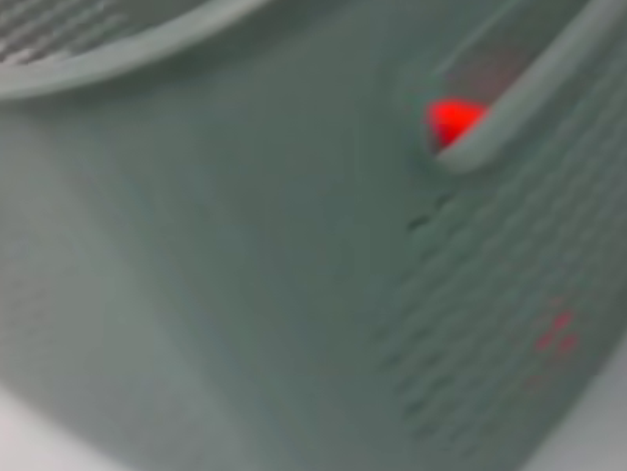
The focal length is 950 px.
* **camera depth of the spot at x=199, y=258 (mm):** 208
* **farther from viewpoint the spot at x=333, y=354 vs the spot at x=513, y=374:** spot at x=513, y=374
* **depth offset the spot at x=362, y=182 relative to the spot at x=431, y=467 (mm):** -56
